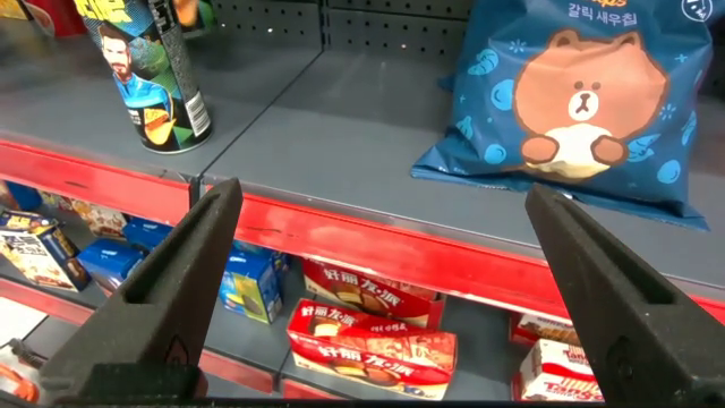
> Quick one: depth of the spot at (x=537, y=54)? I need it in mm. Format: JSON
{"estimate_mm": 240}
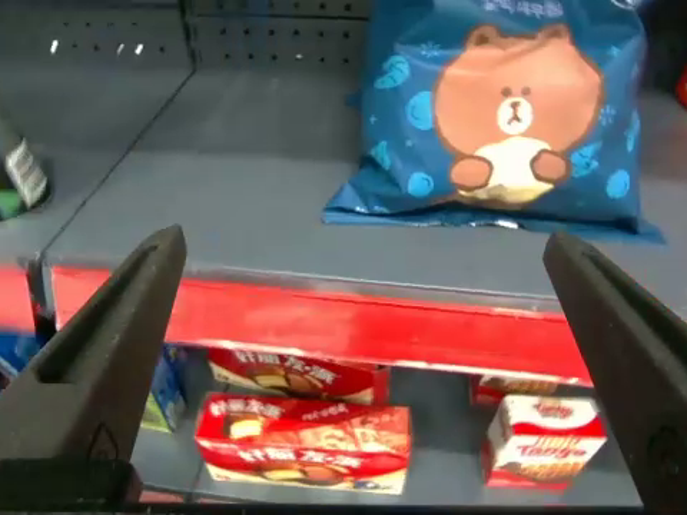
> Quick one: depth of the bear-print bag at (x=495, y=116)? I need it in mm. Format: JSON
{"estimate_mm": 252}
